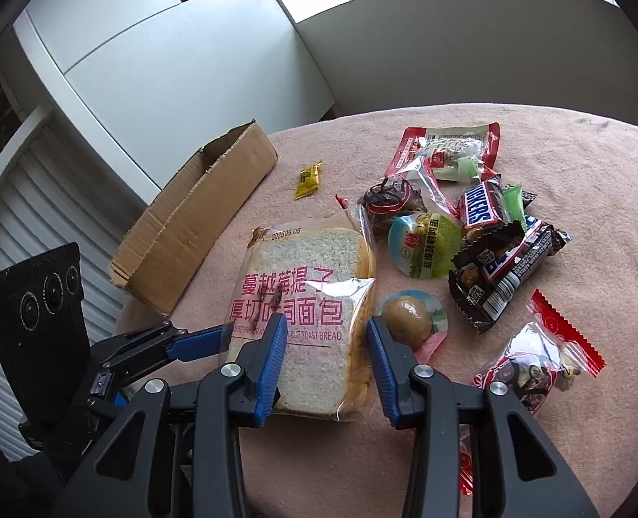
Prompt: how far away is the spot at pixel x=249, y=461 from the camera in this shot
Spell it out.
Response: Twelve centimetres

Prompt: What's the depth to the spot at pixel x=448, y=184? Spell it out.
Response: Eighteen centimetres

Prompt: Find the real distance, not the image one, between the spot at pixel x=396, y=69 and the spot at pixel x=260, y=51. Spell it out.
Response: Thirty-eight centimetres

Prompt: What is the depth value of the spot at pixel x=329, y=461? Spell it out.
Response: Eleven centimetres

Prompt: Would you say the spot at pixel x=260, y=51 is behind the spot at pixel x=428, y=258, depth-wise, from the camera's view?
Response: Yep

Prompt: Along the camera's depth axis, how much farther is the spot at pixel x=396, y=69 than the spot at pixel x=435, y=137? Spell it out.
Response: Thirty-six centimetres

